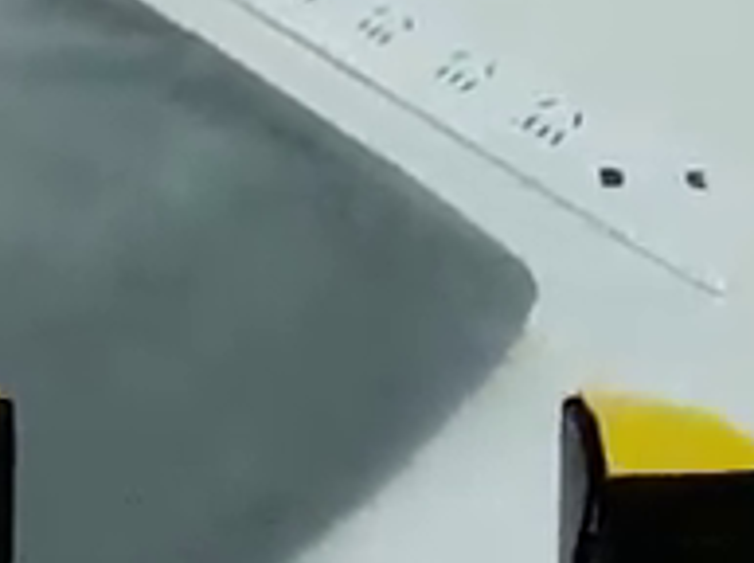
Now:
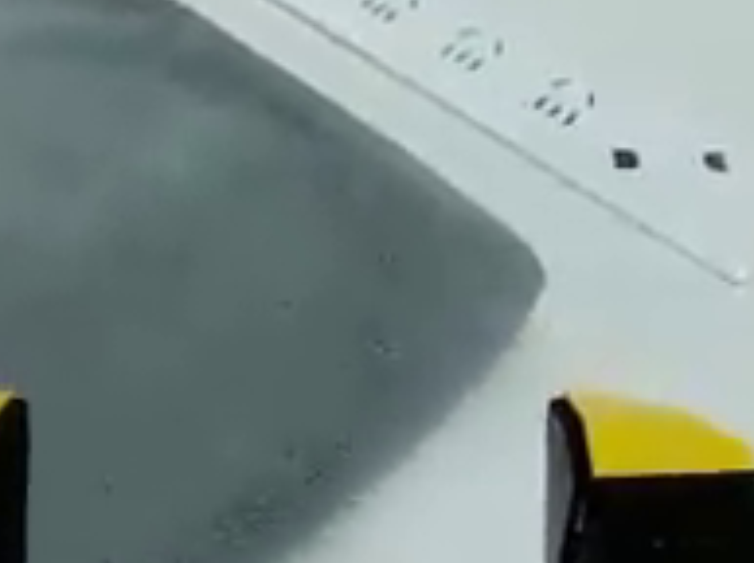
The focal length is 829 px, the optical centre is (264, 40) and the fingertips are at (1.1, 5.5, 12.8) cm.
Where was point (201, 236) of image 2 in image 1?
[203, 258]
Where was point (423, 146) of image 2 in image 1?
[420, 167]
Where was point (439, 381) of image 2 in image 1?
[435, 394]
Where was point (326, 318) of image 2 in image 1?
[324, 335]
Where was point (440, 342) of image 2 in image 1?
[435, 358]
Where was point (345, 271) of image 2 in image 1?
[344, 290]
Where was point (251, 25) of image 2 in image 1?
[252, 48]
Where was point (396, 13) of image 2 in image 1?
[391, 35]
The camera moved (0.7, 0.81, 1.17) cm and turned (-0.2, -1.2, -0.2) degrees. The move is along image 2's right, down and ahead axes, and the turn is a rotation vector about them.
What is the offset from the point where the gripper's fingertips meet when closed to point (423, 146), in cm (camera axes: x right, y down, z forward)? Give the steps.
In image 1: (420, 167)
Lens distortion: too large to triangulate
Depth by eye: about 26.5 cm
Right of the camera: about 5.2 cm
Down from the camera: about 3.5 cm
From the fingertips = (right, down, depth) - fingertips = (5.2, 3.5, 26.5) - (1.1, 5.5, 12.8) = (4.1, -2.0, 13.7) cm
Between the fingers? no
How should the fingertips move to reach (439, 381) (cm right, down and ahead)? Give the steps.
In image 1: (435, 394)
Lens distortion: too large to triangulate
Depth by eye: about 19.7 cm
Right of the camera: about 4.5 cm
Down from the camera: about 8.8 cm
From the fingertips = (right, down, depth) - fingertips = (4.5, 8.8, 19.7) - (1.1, 5.5, 12.8) = (3.4, 3.3, 6.9) cm
Between the fingers? no
